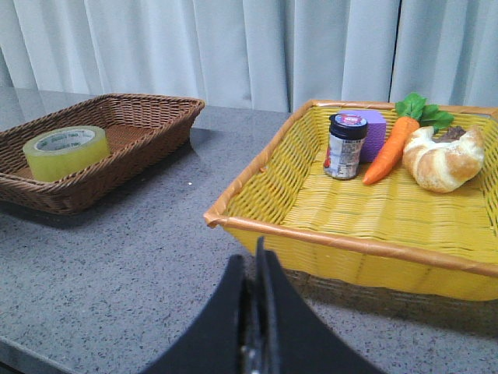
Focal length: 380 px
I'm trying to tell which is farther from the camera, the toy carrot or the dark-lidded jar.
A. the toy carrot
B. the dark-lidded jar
A.
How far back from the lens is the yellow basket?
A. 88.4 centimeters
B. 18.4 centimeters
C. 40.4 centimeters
C.
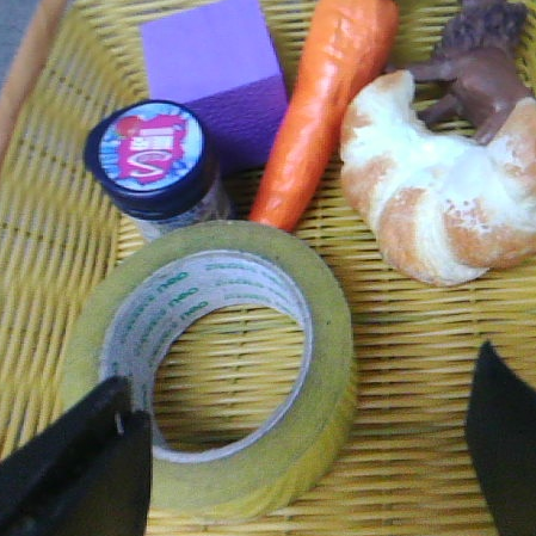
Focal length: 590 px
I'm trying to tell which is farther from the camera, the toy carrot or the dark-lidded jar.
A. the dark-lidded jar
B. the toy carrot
B.
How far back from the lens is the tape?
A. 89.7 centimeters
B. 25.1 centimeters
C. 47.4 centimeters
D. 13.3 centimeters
B.
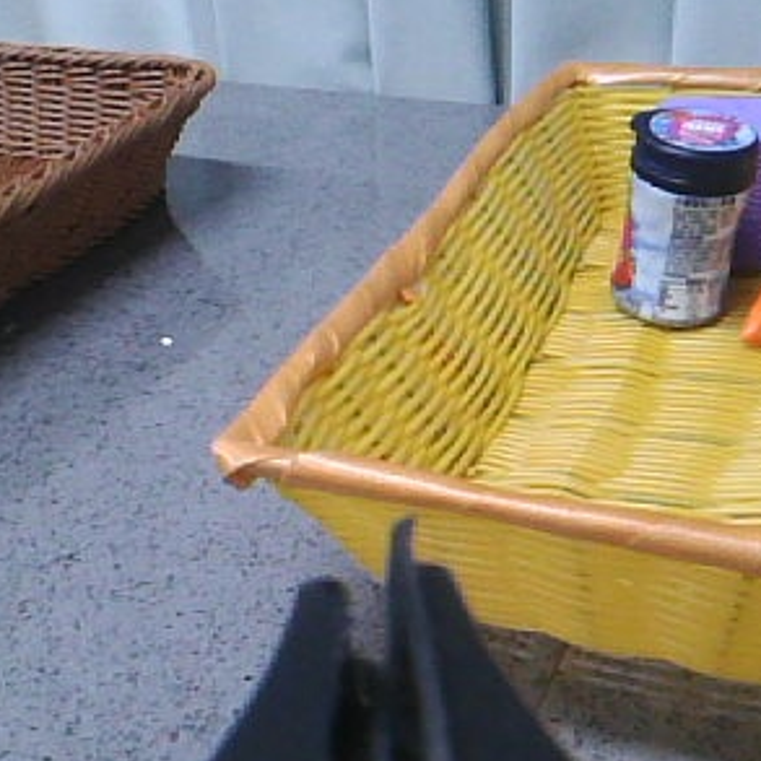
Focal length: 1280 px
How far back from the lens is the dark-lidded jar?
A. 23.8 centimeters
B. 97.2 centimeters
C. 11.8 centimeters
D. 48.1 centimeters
D.
